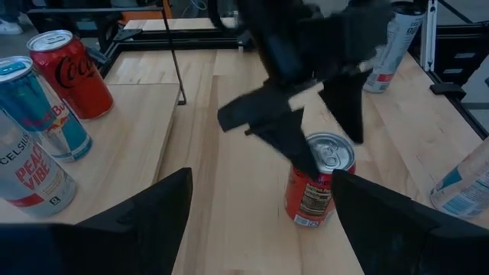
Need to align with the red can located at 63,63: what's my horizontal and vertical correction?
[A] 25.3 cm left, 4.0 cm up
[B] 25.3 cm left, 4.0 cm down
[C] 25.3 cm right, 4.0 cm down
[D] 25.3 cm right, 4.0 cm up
[A] 25.3 cm left, 4.0 cm up

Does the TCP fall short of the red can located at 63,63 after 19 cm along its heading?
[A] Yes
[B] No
[A] Yes

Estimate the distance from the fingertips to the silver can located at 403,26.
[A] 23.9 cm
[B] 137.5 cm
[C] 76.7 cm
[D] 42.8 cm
[D] 42.8 cm

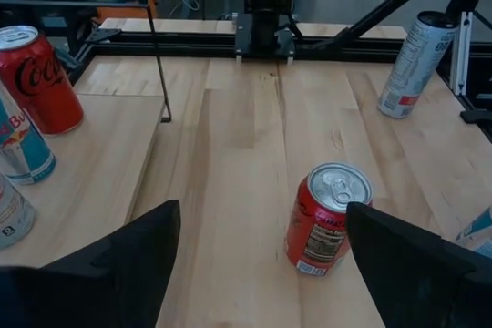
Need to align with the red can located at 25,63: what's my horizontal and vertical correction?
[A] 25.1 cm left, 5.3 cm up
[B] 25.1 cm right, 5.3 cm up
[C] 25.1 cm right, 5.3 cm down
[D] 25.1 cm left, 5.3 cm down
[A] 25.1 cm left, 5.3 cm up

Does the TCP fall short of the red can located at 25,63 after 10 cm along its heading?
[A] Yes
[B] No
[A] Yes

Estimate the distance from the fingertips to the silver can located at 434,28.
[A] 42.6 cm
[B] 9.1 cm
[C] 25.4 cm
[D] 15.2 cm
[A] 42.6 cm

